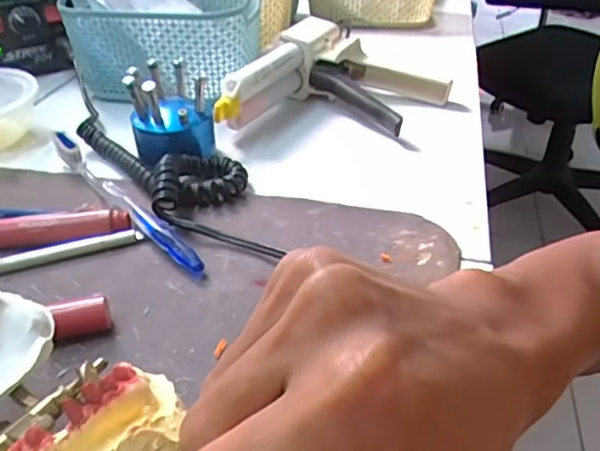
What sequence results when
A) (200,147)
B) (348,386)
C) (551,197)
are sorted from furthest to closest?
(551,197) → (200,147) → (348,386)

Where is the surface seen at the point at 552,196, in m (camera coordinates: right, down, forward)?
(0.707, -0.082, 1.576)

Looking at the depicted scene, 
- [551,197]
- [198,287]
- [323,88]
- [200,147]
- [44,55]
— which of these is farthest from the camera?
[551,197]

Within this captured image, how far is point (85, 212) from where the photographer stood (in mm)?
336

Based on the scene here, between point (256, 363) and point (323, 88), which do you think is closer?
point (256, 363)

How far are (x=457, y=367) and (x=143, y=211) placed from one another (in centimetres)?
25.0

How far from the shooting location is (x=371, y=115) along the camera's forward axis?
460 millimetres

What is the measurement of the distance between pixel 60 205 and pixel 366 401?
309mm

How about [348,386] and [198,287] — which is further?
[198,287]

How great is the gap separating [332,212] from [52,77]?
374 mm

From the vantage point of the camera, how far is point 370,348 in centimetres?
12.3

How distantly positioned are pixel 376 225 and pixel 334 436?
0.24m

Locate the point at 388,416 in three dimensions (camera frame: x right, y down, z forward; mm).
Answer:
(19, 41, 120)

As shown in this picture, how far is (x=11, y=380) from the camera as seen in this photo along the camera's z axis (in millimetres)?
213

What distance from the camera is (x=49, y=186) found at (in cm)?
39.2

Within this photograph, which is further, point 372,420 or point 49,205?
point 49,205

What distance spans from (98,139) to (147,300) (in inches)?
7.21

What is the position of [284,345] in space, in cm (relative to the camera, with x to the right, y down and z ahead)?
(-0.4, 2.9, 13.8)

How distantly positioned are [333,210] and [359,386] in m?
0.25

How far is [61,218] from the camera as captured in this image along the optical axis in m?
0.33

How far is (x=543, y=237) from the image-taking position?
66.30 inches

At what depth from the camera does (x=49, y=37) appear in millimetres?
551

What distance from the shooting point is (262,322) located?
158mm
